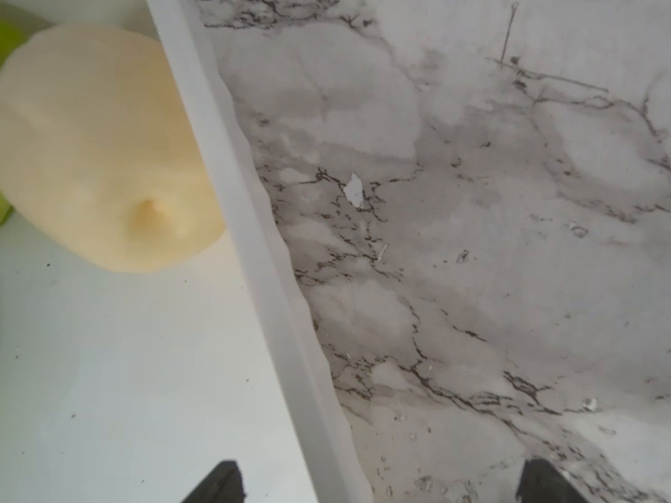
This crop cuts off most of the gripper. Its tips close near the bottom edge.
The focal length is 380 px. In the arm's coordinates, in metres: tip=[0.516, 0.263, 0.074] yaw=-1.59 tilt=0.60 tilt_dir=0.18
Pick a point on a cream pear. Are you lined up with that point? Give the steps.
Cream pear: pixel (96, 156)
Where the gripper would land if it went straight down: (393, 425)
Gap right in the image ≈ -0.078 m
Gap up in the image ≈ 0.080 m
Image right, in the arm's axes = (cos(yaw), sin(yaw)) = (cos(-1.59), sin(-1.59)) = (-0.019, -1.000)
Image up, in the arm's axes = (-sin(yaw), cos(yaw)) = (1.000, -0.019)
Move = gap right × image right + gap up × image up = -0.078 × (-0.019, -1.000) + 0.080 × (1.000, -0.019) = (0.081, 0.076) m
Goal = tip + move = (0.516, 0.263) + (0.081, 0.076) = (0.597, 0.339) m
Distance to move = √(0.081² + 0.076²) = 0.111 m
Lined up (within 0.02 m)? 0.111 ≥ 0.02, so no
